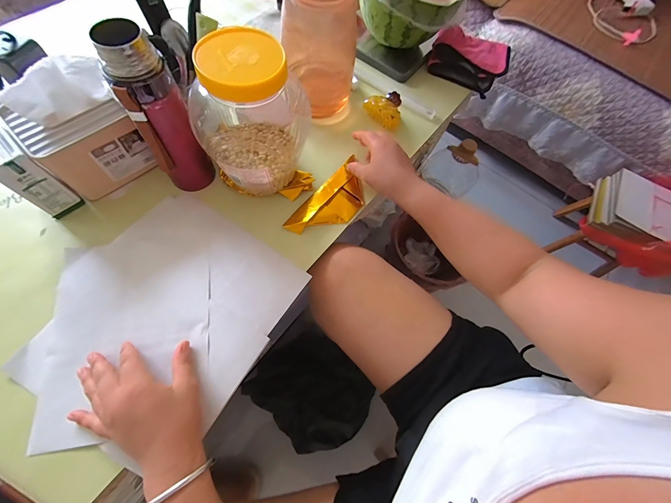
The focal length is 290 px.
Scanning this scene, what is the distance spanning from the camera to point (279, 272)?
0.42m

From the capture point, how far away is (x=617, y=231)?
0.79 metres

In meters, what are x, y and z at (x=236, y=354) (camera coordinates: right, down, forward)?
(-0.125, 0.131, 0.371)

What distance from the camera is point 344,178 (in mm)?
506

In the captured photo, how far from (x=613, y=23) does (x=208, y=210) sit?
122.9cm

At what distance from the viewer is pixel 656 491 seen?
16.5cm

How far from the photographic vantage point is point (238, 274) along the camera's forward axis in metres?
0.41

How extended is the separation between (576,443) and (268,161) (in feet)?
1.46

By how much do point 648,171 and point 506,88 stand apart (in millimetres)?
473

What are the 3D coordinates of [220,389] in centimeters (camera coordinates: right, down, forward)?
(-13.8, 16.6, 35.1)

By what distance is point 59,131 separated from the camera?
0.38m

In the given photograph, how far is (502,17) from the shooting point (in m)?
0.87

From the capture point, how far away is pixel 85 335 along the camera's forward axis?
1.201ft

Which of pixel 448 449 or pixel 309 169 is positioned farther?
pixel 309 169

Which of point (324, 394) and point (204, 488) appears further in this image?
point (324, 394)

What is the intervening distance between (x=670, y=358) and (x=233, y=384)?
0.40m

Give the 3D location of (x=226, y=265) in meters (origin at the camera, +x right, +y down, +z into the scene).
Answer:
(-0.155, 0.019, 0.417)

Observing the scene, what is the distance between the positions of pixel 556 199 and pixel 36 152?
4.725ft

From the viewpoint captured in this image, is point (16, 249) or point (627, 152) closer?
point (16, 249)

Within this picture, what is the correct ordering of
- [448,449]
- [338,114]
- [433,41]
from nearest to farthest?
[448,449] < [338,114] < [433,41]

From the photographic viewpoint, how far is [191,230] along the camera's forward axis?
428mm

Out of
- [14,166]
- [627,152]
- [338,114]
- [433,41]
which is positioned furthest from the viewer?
[627,152]

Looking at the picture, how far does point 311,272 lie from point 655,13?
4.528 feet
